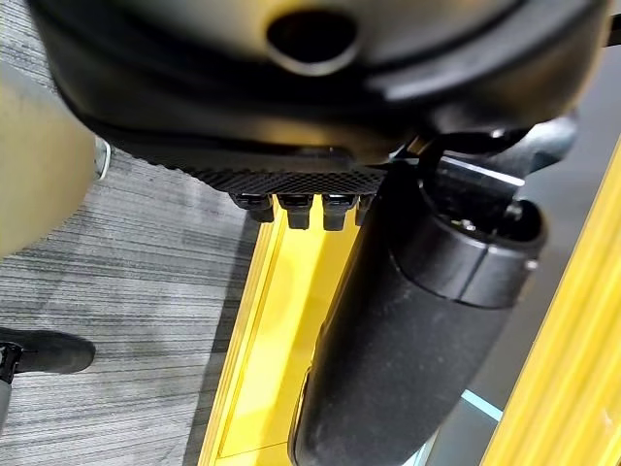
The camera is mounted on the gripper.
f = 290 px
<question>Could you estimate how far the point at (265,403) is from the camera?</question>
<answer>0.562m</answer>
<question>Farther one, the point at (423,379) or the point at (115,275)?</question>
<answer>the point at (115,275)</answer>
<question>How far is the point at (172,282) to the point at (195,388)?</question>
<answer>0.281m</answer>
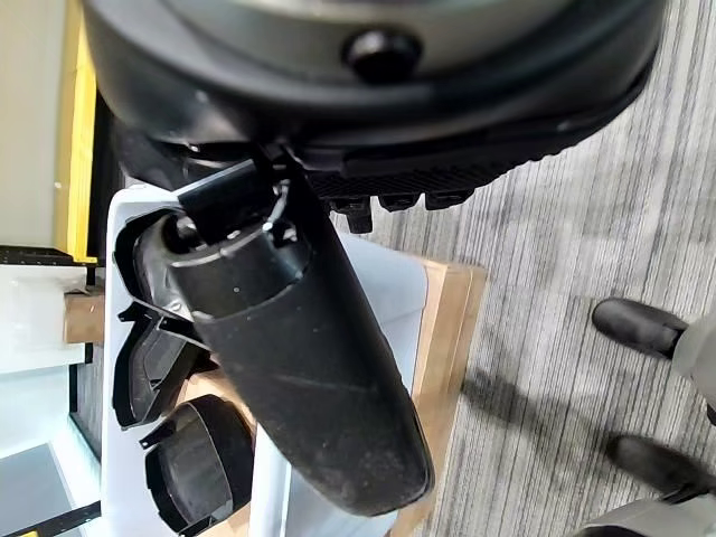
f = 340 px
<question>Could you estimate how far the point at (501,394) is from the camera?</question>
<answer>0.620m</answer>
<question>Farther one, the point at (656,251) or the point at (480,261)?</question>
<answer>the point at (480,261)</answer>
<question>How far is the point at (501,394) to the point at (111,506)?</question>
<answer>0.694m</answer>
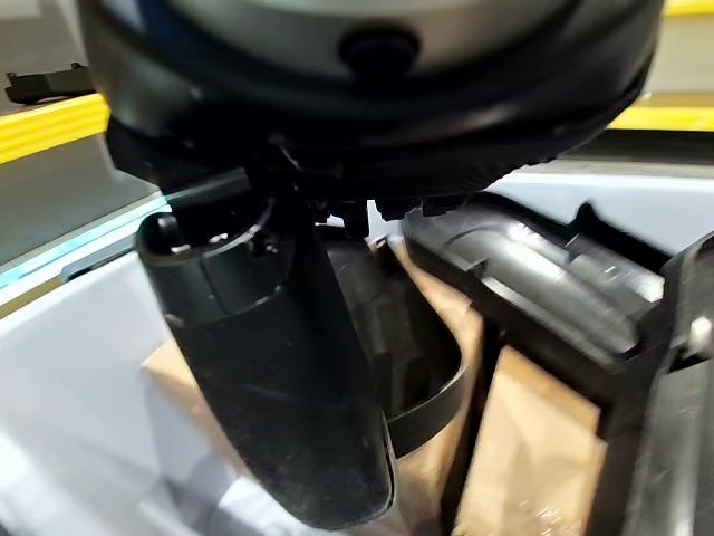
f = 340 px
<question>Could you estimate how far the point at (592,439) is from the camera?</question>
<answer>0.193m</answer>
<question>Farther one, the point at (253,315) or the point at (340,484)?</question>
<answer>the point at (340,484)</answer>
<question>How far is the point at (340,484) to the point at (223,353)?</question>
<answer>0.051m</answer>
